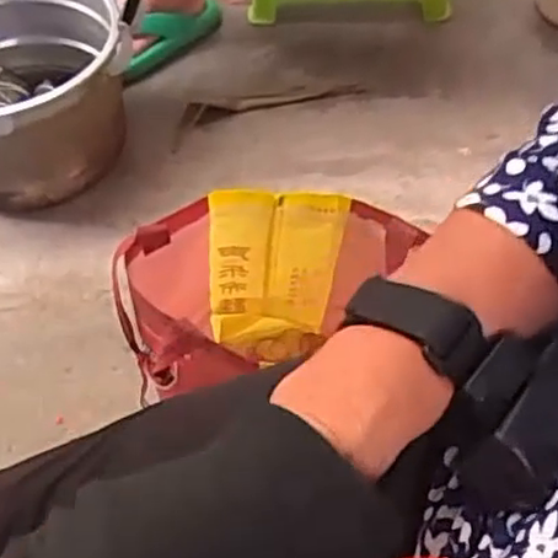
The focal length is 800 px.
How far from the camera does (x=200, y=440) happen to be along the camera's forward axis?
1.623 ft

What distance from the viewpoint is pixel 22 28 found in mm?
1170

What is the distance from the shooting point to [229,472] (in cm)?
26.6

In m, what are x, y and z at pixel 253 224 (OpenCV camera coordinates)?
(-0.023, -0.050, 0.743)

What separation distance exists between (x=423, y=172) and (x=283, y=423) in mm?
864

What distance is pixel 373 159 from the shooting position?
1143 mm

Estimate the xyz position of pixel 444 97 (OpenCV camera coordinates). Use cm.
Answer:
(24.8, -27.1, 120.1)

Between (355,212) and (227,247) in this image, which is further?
(227,247)

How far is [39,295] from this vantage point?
1.033 meters

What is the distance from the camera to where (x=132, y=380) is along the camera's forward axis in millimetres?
937

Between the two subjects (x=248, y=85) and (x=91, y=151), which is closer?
(x=91, y=151)

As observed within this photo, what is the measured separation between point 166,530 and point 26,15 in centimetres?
106.5

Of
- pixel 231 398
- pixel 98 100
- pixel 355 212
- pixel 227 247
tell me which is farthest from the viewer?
pixel 98 100

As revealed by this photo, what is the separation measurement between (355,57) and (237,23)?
0.203 meters

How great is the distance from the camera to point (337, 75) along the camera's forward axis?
124.0cm

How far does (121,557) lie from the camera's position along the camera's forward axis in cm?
23.7

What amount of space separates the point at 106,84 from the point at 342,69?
38.8 cm

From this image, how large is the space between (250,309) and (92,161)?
36.8cm

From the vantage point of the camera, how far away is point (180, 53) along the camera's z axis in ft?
4.275

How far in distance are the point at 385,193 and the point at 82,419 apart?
0.491m

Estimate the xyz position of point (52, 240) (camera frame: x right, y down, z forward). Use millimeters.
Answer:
(-305, -52, 1095)

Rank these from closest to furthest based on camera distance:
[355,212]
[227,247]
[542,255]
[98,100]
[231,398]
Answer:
[542,255] → [231,398] → [355,212] → [227,247] → [98,100]

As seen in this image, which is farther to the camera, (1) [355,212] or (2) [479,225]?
(1) [355,212]
